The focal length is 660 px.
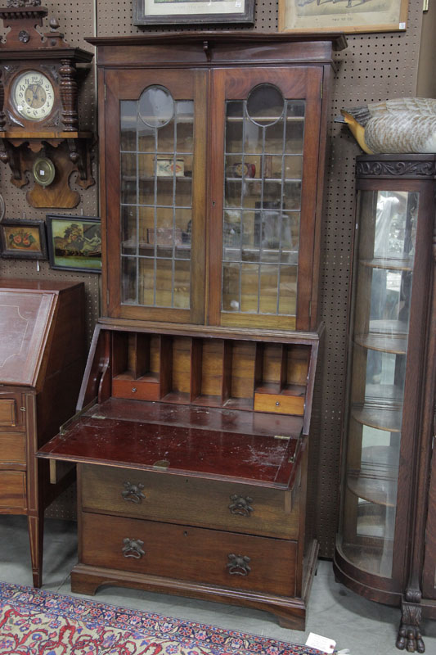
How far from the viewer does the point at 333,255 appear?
10.0ft

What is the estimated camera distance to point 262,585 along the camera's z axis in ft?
9.05

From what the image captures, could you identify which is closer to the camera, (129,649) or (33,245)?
(129,649)

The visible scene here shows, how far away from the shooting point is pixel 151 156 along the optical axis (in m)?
2.84

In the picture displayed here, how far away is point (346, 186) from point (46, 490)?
6.46ft

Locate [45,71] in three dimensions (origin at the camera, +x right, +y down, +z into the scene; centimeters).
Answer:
(-80, -118, 304)

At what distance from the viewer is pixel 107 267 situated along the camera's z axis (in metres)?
2.96

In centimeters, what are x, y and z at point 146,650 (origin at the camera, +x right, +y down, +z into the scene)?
(-29, 130, 264)

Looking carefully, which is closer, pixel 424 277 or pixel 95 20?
pixel 424 277

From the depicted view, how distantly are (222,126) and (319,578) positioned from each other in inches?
84.4

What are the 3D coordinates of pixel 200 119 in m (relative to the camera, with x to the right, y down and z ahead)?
(-0.07, -0.86, 2.74)

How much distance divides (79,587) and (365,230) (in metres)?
2.02

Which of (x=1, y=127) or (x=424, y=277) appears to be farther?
(x=1, y=127)

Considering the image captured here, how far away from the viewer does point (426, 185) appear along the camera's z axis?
2.51 meters

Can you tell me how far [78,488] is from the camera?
2.90m

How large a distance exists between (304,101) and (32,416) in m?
1.76

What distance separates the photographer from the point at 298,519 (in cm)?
269

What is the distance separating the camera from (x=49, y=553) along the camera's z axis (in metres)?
3.33

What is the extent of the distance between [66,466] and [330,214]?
1.70m

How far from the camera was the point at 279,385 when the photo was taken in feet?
9.82

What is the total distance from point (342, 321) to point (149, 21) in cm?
163
